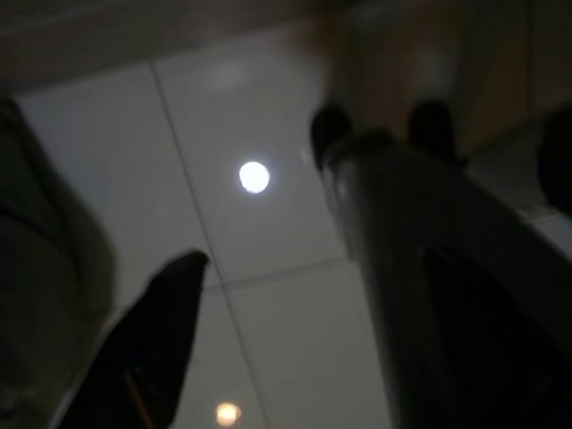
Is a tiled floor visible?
Yes

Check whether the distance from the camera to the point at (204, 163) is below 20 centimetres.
No

